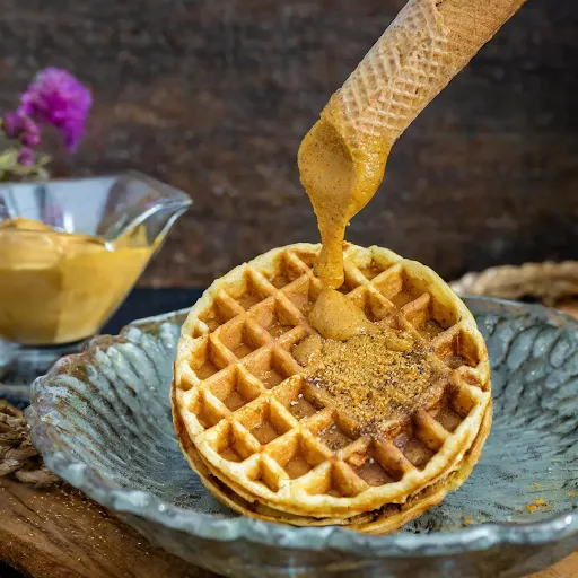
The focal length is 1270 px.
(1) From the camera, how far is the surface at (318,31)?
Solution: I'd say 0.741 m.
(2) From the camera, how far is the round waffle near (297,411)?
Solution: I'd say 0.414 m.
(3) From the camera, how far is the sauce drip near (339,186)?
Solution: I'd say 0.396 m.
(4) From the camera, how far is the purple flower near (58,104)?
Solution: I'd say 0.636 m.
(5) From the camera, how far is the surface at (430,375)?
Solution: I'd say 0.411 m.
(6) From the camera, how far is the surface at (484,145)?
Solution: I'd say 0.765 m.
